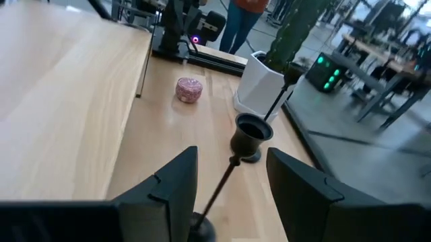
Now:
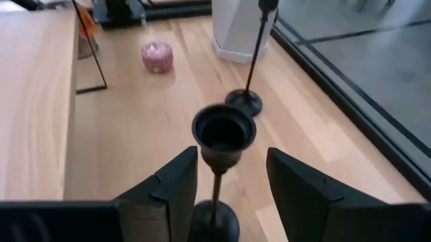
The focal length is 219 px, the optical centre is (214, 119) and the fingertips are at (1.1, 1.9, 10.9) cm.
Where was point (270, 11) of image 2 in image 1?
[291, 84]
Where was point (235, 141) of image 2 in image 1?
[257, 136]
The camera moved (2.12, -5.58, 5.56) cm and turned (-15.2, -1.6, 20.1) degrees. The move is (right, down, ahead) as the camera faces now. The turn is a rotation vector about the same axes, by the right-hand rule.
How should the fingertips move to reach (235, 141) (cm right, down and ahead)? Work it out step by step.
In image 1: (257, 136)
Lens distortion: small
Without the rotation = (257, 136) rotated by (15.2, 1.6, -20.1) degrees = (257, 61)
Shift in y = 61 - 141 = -80 px
Pixels from centre = 61 - 119 = -58 px
Depth = (focal length · move down - pixels from centre · move ahead) / shift = (219 · (-5.58) - (-58) · 5.56) / (-80) = (-1222.02 - (-322.48)) / (-80) = -899.54 / (-80) = 11.2 cm
Right of the camera = (x - centre x) · depth / focal length = (235 - 214) · 11.2 / 219 = 1.1 cm
Down from the camera = (y - centre y) · depth / focal length = (141 - 119) · 11.2 / 219 = 1.1 cm
From the fingertips = (right, down, depth) - fingertips = (1.1, 1.1, 11.2) - (1.1, 1.9, 10.9) = (0.0, -0.8, 0.3) cm
Between the fingers? maybe
